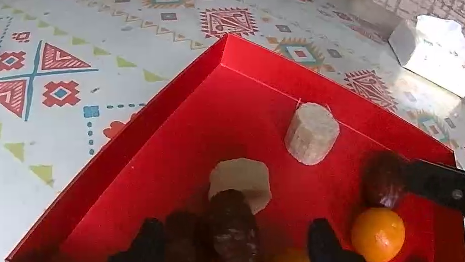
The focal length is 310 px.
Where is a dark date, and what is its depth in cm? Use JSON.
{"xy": [231, 221], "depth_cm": 13.8}
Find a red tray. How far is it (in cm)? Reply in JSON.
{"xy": [231, 105], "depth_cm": 24.1}
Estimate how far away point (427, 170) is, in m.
0.143
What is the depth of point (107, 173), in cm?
16.1
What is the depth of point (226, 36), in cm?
25.2
